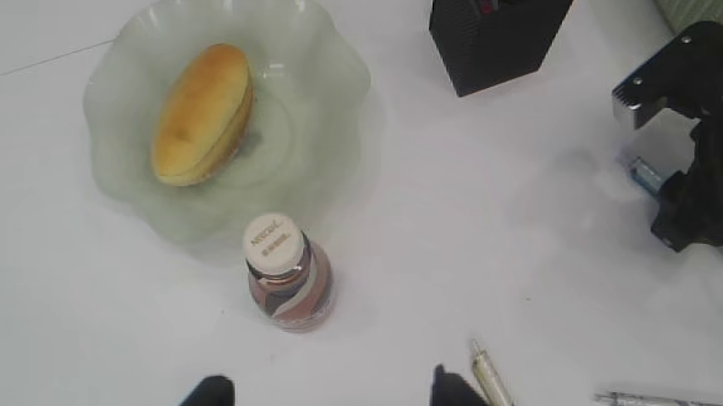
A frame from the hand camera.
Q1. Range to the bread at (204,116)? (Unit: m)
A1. 0.458 m

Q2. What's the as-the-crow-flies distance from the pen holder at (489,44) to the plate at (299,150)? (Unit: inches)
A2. 6.5 in

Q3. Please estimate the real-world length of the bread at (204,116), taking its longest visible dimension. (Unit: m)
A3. 0.115 m

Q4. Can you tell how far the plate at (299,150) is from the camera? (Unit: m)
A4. 0.513 m

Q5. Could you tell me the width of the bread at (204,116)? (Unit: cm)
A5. 6.2 cm

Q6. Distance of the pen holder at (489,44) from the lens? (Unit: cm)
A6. 45.3 cm

